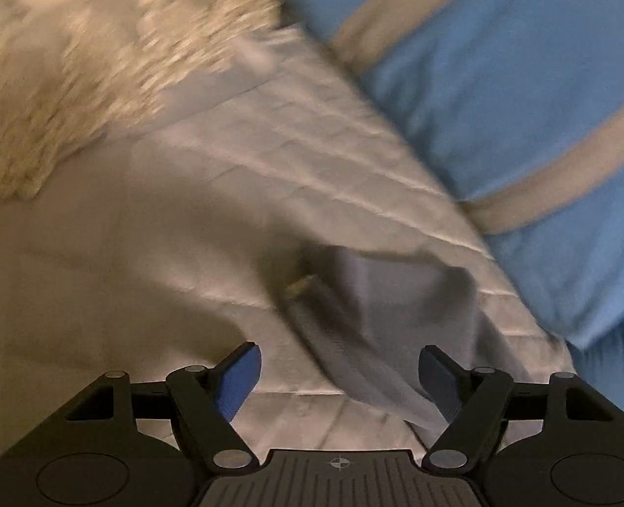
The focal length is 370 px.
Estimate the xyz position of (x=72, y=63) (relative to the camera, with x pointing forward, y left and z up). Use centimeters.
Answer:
(14.9, 13.3, 10.4)

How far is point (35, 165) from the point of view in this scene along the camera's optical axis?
0.427 feet

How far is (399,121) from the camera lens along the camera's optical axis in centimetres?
31.5

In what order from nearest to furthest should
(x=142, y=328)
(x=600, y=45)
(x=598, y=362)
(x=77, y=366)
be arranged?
(x=77, y=366), (x=142, y=328), (x=600, y=45), (x=598, y=362)

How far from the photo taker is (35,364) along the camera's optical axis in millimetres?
107

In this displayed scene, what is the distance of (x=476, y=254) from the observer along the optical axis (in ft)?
1.065

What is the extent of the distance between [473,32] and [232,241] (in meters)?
0.246

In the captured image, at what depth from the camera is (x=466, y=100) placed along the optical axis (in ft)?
0.881

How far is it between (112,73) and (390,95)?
0.757 feet

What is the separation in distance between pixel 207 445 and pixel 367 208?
22.1cm

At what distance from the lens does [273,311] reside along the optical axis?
18.3 centimetres

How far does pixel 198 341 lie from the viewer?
0.502 feet

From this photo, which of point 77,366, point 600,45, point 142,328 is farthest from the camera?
point 600,45

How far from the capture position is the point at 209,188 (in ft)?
0.633

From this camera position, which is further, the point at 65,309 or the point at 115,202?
the point at 115,202

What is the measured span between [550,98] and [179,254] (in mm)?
300

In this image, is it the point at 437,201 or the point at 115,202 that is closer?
the point at 115,202

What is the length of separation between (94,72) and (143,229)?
98 millimetres

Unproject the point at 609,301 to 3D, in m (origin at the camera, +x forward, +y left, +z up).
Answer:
(0.294, -0.317, -0.049)

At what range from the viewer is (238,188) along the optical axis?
0.204 m

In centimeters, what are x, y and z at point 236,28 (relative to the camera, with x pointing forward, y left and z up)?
(24.2, 6.1, 17.4)

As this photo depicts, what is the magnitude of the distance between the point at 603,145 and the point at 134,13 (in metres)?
0.386

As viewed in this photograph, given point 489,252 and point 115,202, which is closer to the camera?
point 115,202
